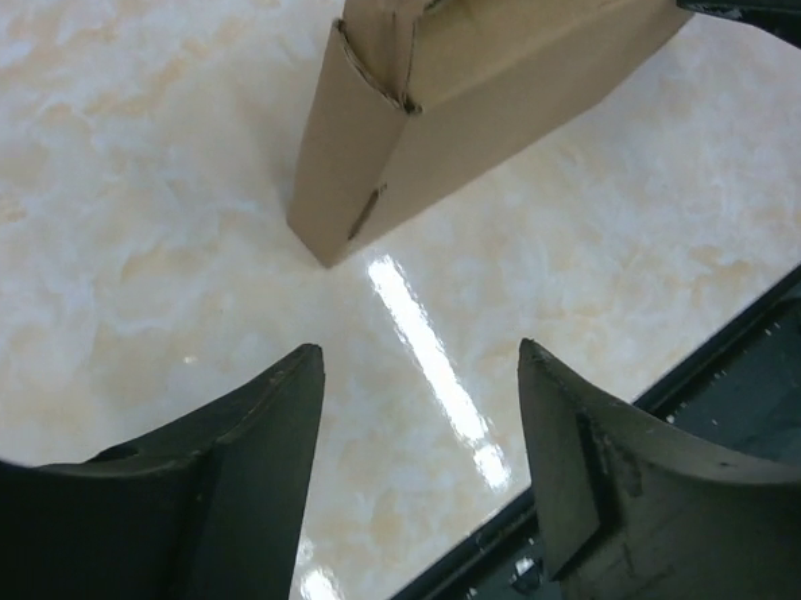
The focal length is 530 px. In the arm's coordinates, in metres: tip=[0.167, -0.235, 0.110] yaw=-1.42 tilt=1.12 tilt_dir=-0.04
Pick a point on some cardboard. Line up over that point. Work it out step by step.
Cardboard: at (455, 64)
Going straight down, the gripper lands at: (342, 373)
Gap right in the image ~ -0.002 m
Gap up in the image ~ 0.071 m
Image right, in the arm's axes = (cos(yaw), sin(yaw)) = (cos(-1.42), sin(-1.42)) = (0.150, -0.989)
Image up, in the arm's axes = (-sin(yaw), cos(yaw)) = (0.989, 0.150)
Move = gap right * image right + gap up * image up = -0.002 * (0.150, -0.989) + 0.071 * (0.989, 0.150) = (0.070, 0.013) m
New position = tip + move = (0.167, -0.235) + (0.070, 0.013) = (0.237, -0.222) m
Distance to move = sqrt(0.070**2 + 0.013**2) = 0.071 m
Already lined up (within 0.02 m)? 0.071 >= 0.02, so no
